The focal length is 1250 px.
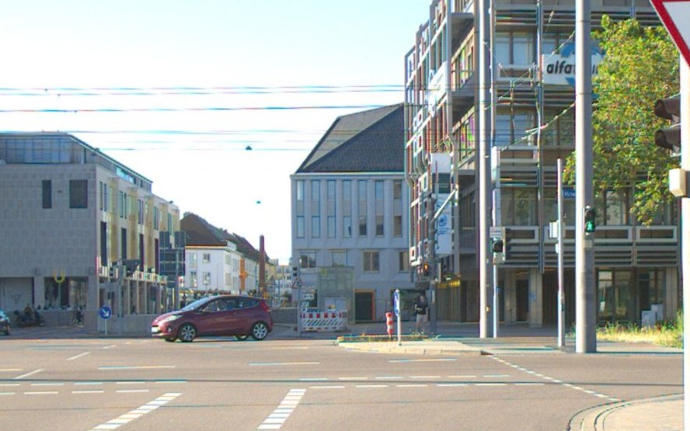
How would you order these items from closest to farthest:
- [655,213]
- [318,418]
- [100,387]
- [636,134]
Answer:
[318,418] → [100,387] → [636,134] → [655,213]

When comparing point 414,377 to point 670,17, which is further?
point 414,377

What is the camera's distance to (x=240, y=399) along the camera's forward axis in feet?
60.3

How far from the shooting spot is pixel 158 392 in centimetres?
1950

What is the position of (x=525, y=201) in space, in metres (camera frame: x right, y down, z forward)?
(10.46, -0.76, 72.23)

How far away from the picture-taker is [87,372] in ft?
81.0

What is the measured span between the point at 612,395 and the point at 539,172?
47.6 m

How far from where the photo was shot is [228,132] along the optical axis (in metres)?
34.5

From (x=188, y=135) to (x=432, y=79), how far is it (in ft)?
134

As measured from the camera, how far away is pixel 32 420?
15416mm

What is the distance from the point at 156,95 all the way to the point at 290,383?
14905mm

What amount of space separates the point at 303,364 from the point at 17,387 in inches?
264

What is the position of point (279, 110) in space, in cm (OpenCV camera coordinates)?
(-192, -294, 3755)

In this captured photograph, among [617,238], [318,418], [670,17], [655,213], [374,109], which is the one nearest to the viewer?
[670,17]

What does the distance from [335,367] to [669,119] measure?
46760 millimetres

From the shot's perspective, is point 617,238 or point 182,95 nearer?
point 182,95

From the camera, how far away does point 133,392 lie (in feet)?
64.0

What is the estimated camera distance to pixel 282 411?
16.3 meters

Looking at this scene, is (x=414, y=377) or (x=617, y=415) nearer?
(x=617, y=415)

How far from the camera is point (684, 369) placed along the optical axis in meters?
24.1

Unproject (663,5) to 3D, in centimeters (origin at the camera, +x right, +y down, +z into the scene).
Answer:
(286, -180, 1120)

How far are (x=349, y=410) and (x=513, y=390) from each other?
396cm

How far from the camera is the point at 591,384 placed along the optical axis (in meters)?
20.8
